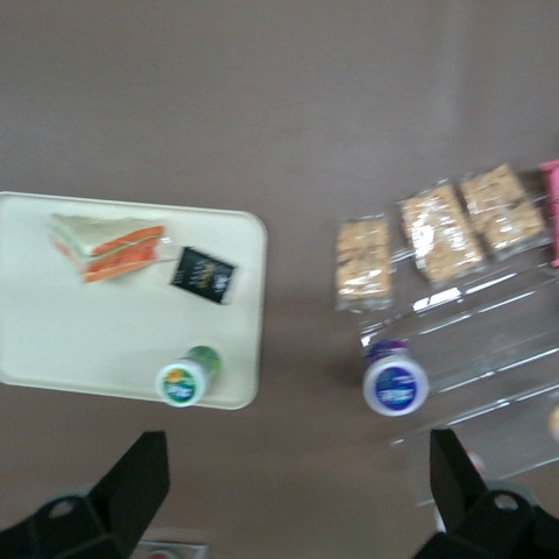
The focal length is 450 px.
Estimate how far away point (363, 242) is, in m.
0.538
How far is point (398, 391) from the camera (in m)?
0.419
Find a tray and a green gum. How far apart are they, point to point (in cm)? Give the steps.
Tray: at (58, 332), depth ~ 61.5 cm
Green gum: at (184, 380), depth ~ 52.2 cm
Difference across the image ~ 21.0 cm
Depth difference = 61.5 - 52.2 = 9.3 cm
Straight-line distance = sqrt(difference across the image**2 + depth difference**2) = sqrt(21.0**2 + 9.3**2) = 23.0 cm
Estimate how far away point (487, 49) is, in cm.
53.3
